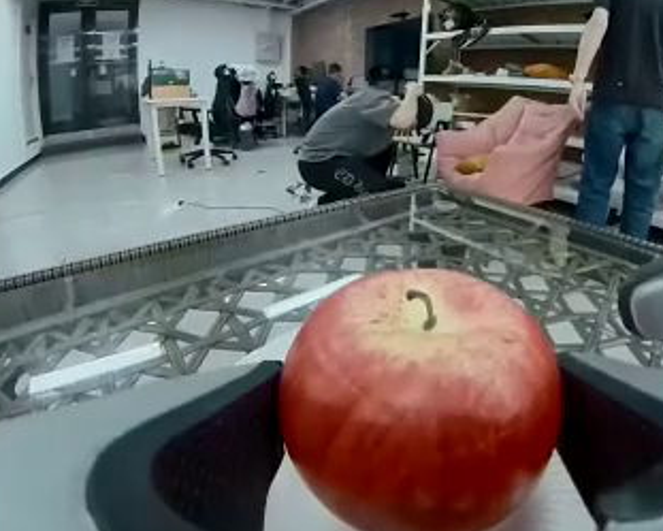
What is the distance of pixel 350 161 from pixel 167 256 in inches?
56.69

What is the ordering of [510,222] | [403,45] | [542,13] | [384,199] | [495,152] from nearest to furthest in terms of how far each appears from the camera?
1. [510,222]
2. [384,199]
3. [495,152]
4. [542,13]
5. [403,45]

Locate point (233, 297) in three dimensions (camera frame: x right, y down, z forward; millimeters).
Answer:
(-72, 24, 245)

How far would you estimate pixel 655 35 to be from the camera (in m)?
0.673

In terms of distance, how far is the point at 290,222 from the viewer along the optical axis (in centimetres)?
33.0

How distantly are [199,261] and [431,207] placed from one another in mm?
259

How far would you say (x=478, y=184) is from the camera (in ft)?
4.612

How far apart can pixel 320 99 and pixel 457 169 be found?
2.761 m

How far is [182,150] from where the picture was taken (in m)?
4.642

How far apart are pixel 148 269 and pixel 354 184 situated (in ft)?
4.800

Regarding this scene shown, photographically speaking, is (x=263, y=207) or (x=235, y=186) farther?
(x=235, y=186)

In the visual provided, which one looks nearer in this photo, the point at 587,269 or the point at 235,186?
the point at 587,269

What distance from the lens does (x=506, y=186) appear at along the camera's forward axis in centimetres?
138.1

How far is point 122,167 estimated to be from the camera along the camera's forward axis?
3693 mm

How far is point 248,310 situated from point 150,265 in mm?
104

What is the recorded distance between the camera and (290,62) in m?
5.686

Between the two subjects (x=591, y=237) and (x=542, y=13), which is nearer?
(x=591, y=237)

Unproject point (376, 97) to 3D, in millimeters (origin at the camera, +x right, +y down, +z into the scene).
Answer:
(197, -845, 1472)

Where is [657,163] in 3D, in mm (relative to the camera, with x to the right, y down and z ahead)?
(1423, -404, 907)

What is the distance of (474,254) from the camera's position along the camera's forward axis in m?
0.284

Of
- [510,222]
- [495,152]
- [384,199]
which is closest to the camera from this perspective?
[510,222]

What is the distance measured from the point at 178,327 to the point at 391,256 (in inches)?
6.83

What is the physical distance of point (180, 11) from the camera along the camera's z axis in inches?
188.24
